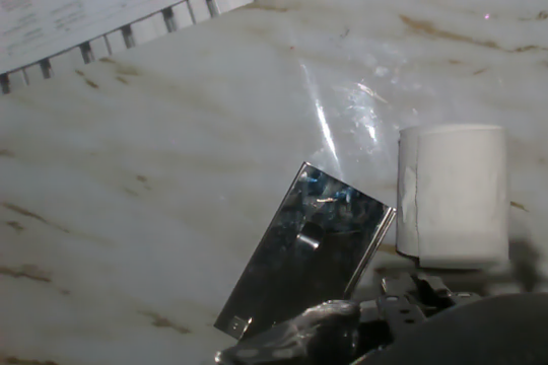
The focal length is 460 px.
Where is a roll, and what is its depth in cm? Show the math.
Pixel: (452, 183)
Edge pixels: (397, 195), (507, 197)
Size in the image = sqrt((507 - 397)^2 + (197 - 195)^2) = 110 px
True size ≈ 9.2 cm
Distance = focal length * true size / size in the image = 460 * 9.2 / 110 = 38.5 cm
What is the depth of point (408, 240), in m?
0.408
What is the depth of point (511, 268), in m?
0.433
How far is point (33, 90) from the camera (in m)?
0.460
